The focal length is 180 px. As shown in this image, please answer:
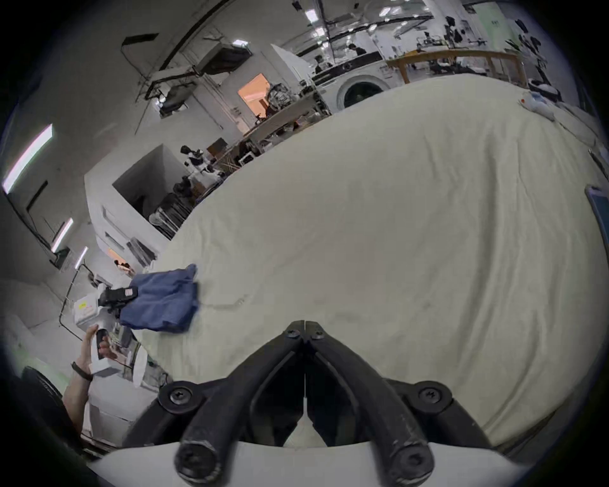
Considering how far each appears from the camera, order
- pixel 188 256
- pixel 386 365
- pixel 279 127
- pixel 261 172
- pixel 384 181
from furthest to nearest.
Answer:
pixel 279 127 > pixel 261 172 > pixel 188 256 > pixel 384 181 > pixel 386 365

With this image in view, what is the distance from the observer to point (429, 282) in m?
0.134

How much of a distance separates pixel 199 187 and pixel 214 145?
1.405 m

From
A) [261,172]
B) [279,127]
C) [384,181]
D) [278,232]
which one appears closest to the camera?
[384,181]

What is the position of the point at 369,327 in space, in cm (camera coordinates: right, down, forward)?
(5.8, 7.5, 14.4)

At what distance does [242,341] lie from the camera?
211 millimetres

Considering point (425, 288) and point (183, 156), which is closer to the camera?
point (425, 288)

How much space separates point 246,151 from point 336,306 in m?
4.112

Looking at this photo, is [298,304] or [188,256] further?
[188,256]

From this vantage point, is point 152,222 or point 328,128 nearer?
point 328,128

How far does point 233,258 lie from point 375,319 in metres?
0.300

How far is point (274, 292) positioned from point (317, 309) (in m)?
0.073

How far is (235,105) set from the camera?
4.893 metres

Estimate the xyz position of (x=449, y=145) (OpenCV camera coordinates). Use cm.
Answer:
(23.9, -16.2, 20.3)

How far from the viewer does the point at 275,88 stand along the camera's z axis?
4.132 feet

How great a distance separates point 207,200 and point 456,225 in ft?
3.862

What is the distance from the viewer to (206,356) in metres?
0.226

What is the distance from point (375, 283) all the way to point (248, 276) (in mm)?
204

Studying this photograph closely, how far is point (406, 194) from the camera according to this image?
0.206 metres

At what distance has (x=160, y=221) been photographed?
3.339 meters

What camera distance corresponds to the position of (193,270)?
429mm

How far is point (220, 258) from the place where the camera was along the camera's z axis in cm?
38.9

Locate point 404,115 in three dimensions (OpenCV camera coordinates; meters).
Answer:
(0.268, -0.343, 0.354)
